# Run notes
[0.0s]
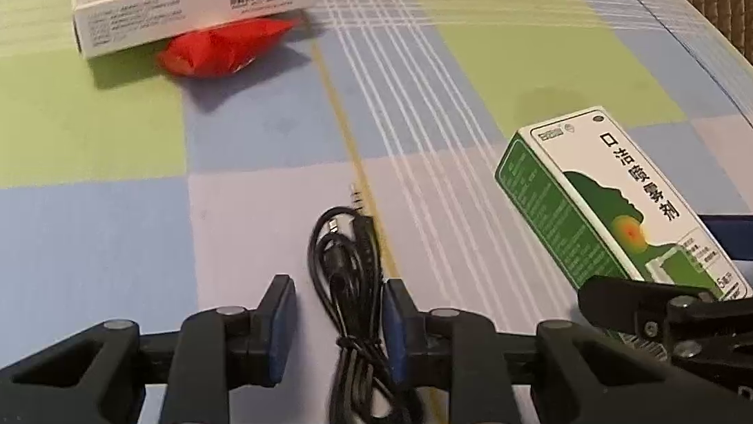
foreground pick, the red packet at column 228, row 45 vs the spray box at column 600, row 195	The spray box
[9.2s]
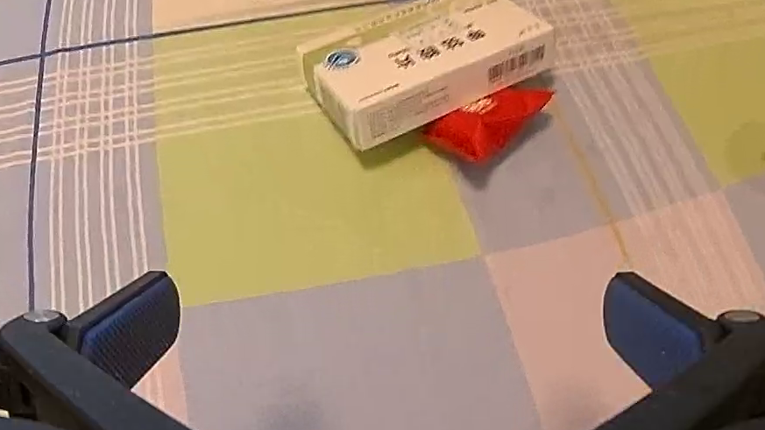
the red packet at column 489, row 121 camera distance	12.5 inches
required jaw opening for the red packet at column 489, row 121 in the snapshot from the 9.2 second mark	1.1 inches
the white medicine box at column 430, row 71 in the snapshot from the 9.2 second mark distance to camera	12.4 inches
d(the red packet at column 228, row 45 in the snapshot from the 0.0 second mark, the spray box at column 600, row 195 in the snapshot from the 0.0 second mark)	6.6 inches
